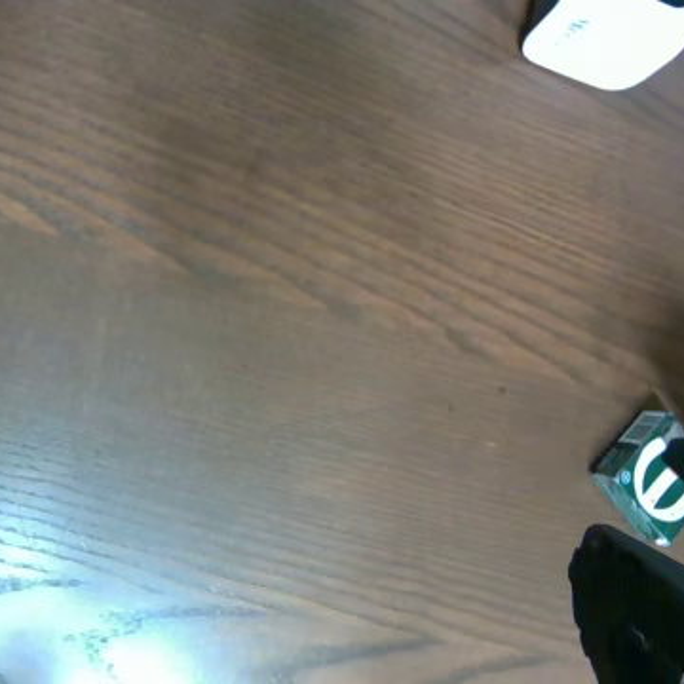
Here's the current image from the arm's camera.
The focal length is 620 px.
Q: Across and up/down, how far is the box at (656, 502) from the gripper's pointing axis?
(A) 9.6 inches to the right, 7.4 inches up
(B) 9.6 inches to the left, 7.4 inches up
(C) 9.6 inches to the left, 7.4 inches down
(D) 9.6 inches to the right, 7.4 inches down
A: (D)
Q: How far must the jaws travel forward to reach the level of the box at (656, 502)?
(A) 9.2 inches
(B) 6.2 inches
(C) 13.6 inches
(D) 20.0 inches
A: (A)
